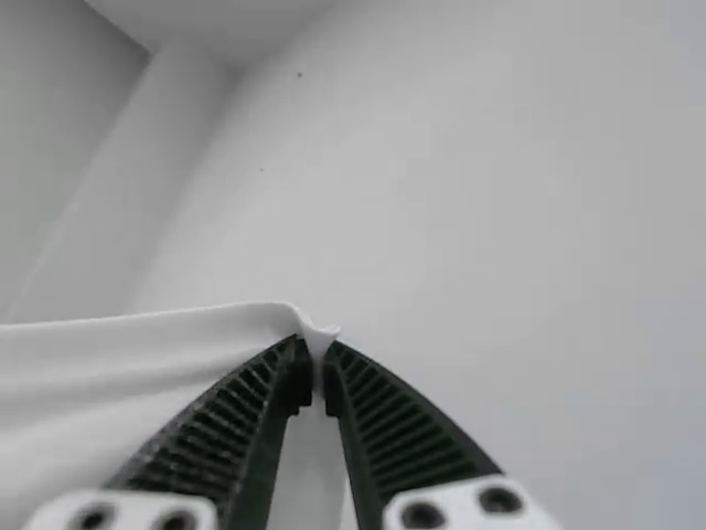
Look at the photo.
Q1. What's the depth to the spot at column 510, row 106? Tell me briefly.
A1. The z-distance from the camera to the spot at column 510, row 106 is 269 millimetres.

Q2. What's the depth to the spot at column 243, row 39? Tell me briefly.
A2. The z-distance from the camera to the spot at column 243, row 39 is 607 millimetres.

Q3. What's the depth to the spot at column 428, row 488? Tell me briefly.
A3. The z-distance from the camera to the spot at column 428, row 488 is 77 millimetres.

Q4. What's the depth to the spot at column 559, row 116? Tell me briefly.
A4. The z-distance from the camera to the spot at column 559, row 116 is 242 millimetres.

